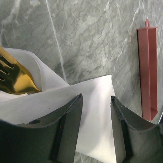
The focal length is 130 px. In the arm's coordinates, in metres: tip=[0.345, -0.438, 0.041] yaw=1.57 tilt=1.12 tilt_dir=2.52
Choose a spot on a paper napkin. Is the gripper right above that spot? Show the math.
Paper napkin: pixel (94, 111)
Going straight down, the gripper lands at: (85, 96)
Gap right in the image ≈ 0.014 m
Gap up in the image ≈ -0.021 m
Image right, in the arm's axes = (cos(yaw), sin(yaw)) = (cos(1.57), sin(1.57)) = (0.001, 1.000)
Image up, in the arm's axes = (-sin(yaw), cos(yaw)) = (-1.000, 0.001)
Move = gap right × image right + gap up × image up = 0.014 × (0.001, 1.000) + (-0.021) × (-1.000, 0.001) = (0.021, 0.014) m
New position = tip + move = (0.345, -0.438) + (0.021, 0.014) = (0.366, -0.424) m
Length of the move = √(0.021² + 0.014²) = 0.025 m
Lined up (within 0.02 m)? 0.025 ≥ 0.02, so no
